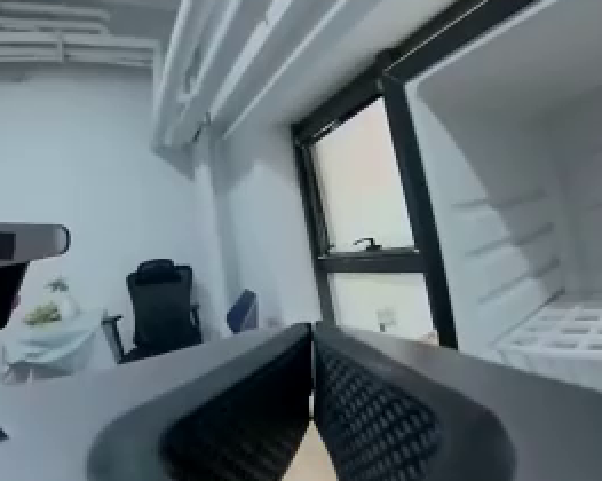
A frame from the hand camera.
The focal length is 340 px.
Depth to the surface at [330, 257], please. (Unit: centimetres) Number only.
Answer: 198.7
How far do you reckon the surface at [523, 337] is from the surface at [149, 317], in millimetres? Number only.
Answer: 2586
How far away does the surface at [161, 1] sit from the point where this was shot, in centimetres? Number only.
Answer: 221.4
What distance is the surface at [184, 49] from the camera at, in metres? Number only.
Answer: 1.372
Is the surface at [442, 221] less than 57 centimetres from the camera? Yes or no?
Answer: yes
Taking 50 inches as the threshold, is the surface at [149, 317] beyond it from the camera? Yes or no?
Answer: yes
